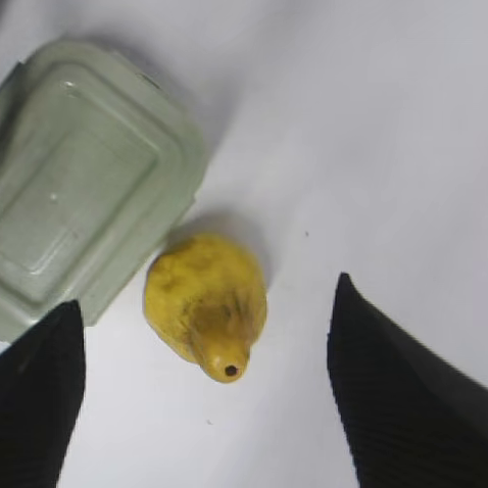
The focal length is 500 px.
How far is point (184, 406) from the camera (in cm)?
31.8
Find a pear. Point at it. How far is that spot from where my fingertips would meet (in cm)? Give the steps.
Where the fingertips would meet: pixel (208, 331), depth ≈ 12.1 cm
Pear: pixel (208, 303), depth ≈ 24.5 cm
Forward = object depth - fingertip depth = 24.5 - 12.1 = 12.4 cm
Right of the fingertips ≈ -0.1 cm
Down from the fingertips ≈ 1.2 cm
Distance = sqrt(forward^2 + right^2 + down^2) = sqrt(12.4^2 + (-0.1)^2 + 1.2^2) = 12.5 cm
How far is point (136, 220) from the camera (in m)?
0.243
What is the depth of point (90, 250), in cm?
24.2
